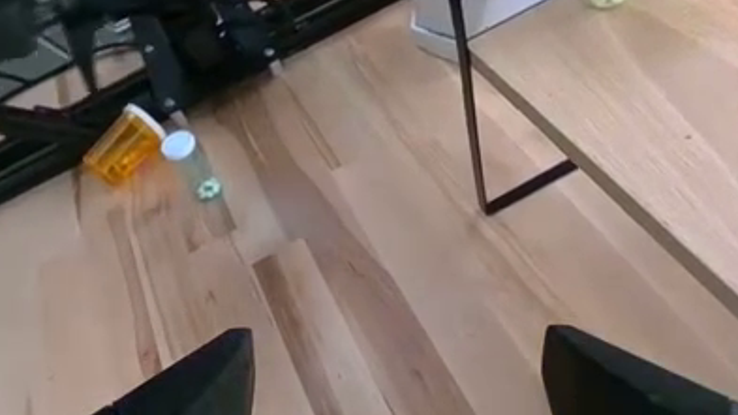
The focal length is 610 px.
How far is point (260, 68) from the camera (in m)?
0.59
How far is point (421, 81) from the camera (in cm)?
53.5
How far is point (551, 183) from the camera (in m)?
0.44
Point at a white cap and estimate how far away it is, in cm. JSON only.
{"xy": [181, 141], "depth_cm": 47.9}
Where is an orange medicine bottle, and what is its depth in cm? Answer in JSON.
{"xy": [126, 145], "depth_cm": 56.7}
